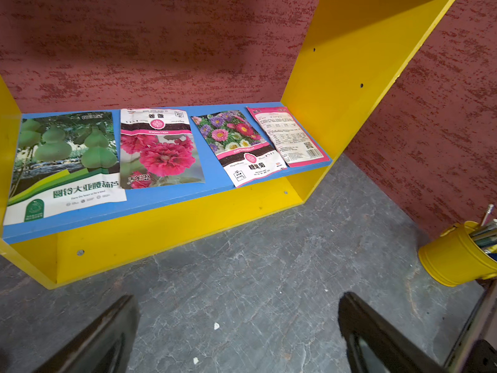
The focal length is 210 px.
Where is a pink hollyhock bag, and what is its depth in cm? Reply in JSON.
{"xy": [157, 151], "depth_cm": 32.0}
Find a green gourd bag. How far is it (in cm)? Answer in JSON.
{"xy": [64, 161], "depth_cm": 27.1}
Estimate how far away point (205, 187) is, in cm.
30.5
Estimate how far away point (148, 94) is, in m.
0.52
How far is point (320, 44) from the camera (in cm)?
39.8
